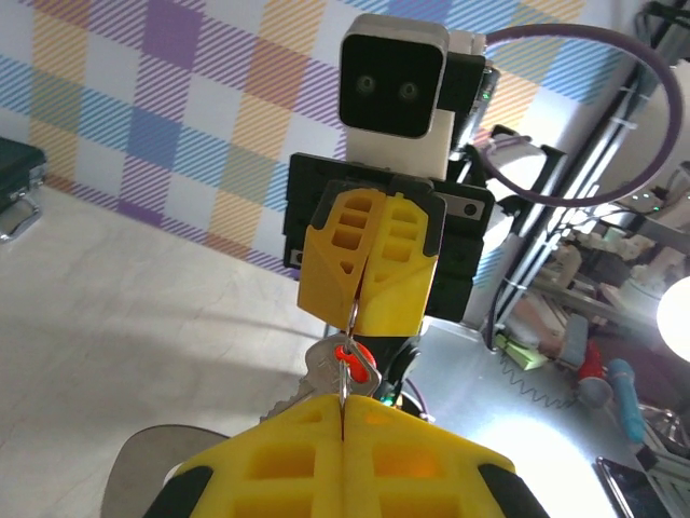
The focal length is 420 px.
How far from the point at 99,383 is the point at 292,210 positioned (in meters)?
0.339

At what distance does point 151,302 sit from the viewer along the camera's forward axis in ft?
1.824

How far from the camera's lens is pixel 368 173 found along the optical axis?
0.198m

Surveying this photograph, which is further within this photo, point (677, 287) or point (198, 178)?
point (198, 178)

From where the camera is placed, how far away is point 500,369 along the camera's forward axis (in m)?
0.722

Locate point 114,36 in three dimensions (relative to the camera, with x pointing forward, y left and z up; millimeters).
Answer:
(677, 362, 362)

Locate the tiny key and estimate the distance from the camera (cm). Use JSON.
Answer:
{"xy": [347, 351], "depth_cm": 14.2}

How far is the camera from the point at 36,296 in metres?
0.492

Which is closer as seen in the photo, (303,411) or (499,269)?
(303,411)

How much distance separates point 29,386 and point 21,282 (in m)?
0.168

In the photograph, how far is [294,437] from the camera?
0.238ft

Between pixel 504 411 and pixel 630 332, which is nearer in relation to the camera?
pixel 504 411

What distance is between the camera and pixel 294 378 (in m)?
0.533

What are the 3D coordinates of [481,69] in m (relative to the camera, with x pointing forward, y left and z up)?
(0.171, -0.058, 0.078)

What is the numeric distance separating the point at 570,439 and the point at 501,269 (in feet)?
0.965

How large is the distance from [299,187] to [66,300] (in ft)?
1.434

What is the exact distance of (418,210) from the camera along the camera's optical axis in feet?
0.567

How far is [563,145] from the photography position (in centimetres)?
68.6
